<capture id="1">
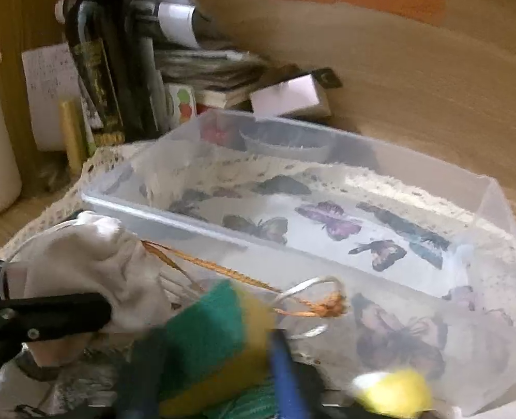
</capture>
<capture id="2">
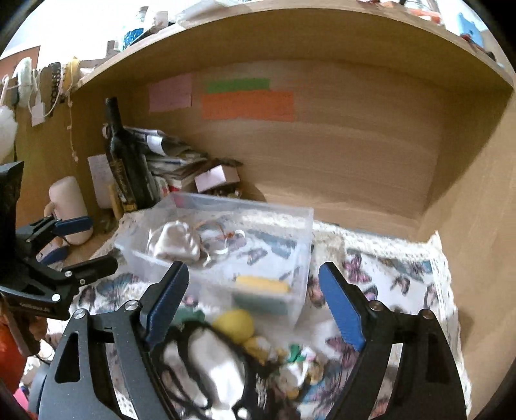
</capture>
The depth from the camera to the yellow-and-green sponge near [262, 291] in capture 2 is 0.18 m.
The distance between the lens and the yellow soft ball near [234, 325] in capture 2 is 0.18 m.
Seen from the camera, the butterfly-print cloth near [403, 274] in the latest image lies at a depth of 0.24 m.
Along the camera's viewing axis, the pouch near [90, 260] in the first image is 0.12 m out.
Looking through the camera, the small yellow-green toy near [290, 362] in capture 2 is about 0.16 m away.
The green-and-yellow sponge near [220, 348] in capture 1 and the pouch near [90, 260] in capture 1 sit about 0.07 m from each other.
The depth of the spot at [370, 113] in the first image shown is 0.35 m.
